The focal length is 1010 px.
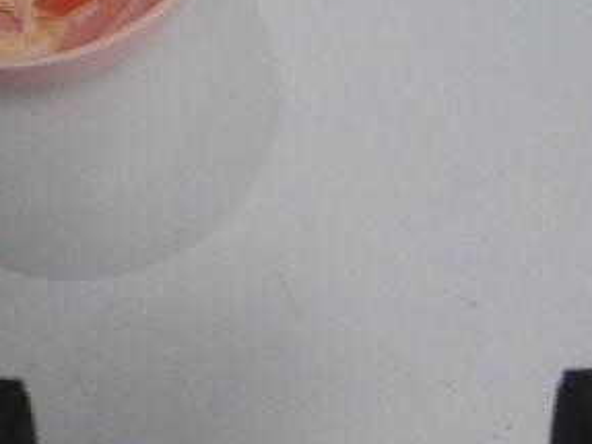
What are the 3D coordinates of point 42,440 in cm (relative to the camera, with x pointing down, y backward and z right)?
(6.4, -30.3, -7.5)

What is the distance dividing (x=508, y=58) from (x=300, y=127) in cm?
8.2

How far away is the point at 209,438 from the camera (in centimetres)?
30.9

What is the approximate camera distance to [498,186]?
35.0 centimetres

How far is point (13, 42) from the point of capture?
0.33 meters

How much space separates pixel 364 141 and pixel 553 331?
0.09 meters

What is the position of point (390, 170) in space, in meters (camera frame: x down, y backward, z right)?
(-0.018, -0.347, 0.032)

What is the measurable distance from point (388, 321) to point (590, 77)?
0.397ft

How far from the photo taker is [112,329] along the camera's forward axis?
316mm

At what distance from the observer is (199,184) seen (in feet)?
1.10

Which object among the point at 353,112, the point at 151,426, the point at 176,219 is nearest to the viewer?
the point at 151,426

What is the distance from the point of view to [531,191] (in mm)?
351

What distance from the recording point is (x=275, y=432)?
0.31 meters

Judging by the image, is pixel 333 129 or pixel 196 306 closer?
pixel 196 306

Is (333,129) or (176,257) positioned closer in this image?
(176,257)

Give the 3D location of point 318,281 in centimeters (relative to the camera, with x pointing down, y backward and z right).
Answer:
(1.9, -33.0, 0.7)

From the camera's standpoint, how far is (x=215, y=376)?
31.6 centimetres

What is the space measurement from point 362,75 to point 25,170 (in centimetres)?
12.0

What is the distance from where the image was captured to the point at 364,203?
0.34 m

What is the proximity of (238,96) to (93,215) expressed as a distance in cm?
6.5

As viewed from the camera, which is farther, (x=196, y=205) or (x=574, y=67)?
(x=574, y=67)

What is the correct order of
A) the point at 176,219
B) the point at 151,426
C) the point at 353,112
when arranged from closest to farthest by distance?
the point at 151,426
the point at 176,219
the point at 353,112

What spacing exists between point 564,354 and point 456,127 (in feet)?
0.28
